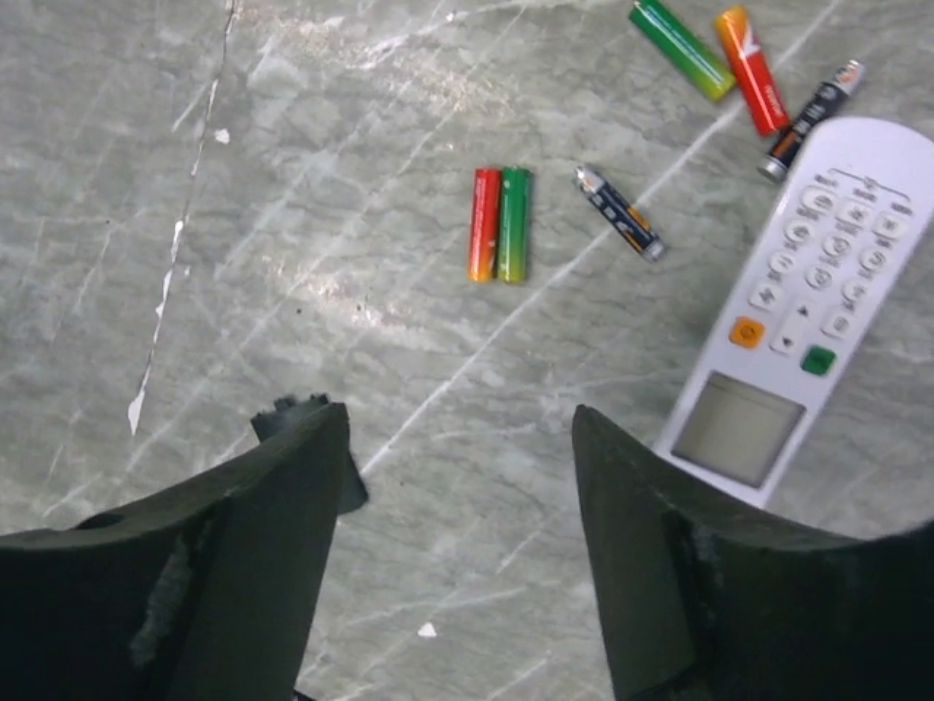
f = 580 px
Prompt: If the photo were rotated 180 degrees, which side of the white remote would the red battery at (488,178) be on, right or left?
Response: right

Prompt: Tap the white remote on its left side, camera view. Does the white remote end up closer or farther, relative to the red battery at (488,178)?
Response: farther

